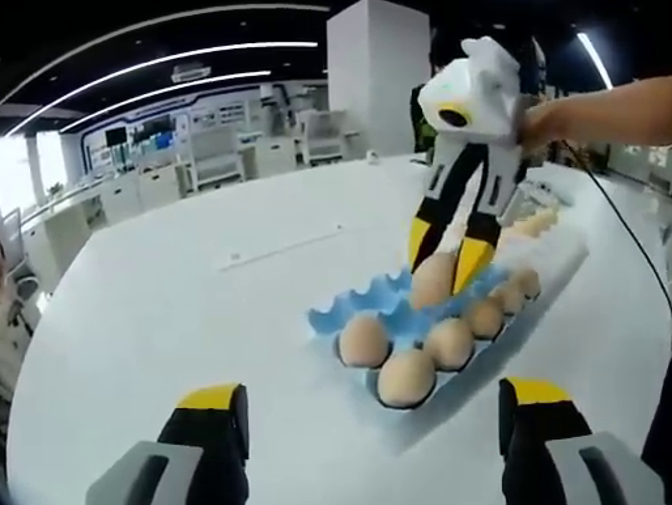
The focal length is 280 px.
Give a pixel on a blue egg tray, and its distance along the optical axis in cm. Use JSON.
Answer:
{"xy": [340, 314], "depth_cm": 28.0}

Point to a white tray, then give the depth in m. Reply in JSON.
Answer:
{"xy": [566, 249], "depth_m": 0.345}

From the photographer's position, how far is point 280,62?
4.52 metres

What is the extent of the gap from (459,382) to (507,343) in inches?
3.10

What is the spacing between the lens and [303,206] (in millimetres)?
654

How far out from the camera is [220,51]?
4170 millimetres

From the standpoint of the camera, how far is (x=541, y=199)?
1.900 ft

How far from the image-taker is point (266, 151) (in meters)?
2.55

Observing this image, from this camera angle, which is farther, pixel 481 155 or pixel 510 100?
pixel 481 155

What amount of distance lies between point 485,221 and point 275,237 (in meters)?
0.39

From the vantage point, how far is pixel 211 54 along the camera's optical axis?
415.8 centimetres

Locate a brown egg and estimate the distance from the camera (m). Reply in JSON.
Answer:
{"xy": [432, 283], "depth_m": 0.216}

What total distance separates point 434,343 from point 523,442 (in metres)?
0.15

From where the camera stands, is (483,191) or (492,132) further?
(483,191)

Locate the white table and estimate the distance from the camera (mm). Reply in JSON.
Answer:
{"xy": [203, 291], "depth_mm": 374}

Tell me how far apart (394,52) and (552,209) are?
3098mm

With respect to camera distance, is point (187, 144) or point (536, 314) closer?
point (536, 314)

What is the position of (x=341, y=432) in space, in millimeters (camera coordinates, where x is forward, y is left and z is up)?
(187, -1, -142)

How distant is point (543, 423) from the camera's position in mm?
59

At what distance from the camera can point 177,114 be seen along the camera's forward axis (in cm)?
453.2

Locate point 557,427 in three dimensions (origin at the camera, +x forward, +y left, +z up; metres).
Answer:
(0.054, -0.069, -0.057)
